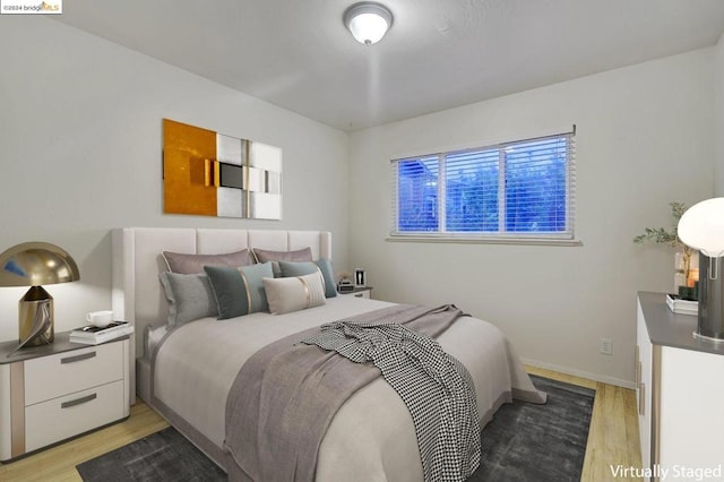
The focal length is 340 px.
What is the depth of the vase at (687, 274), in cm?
207.0
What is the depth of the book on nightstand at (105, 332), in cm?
208.4
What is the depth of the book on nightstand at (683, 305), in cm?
171.4
